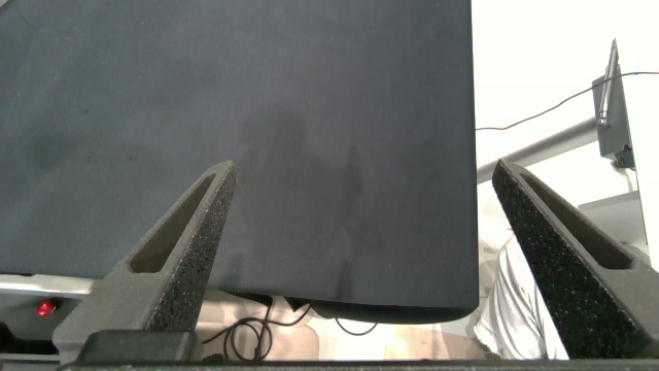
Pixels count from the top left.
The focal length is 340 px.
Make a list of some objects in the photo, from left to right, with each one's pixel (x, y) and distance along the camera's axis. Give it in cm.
red button: [45, 307]; 63.8 cm
black cable: [229, 340]; 97.3 cm
white cloth: [515, 323]; 87.9 cm
silver pen: [602, 120]; 60.6 cm

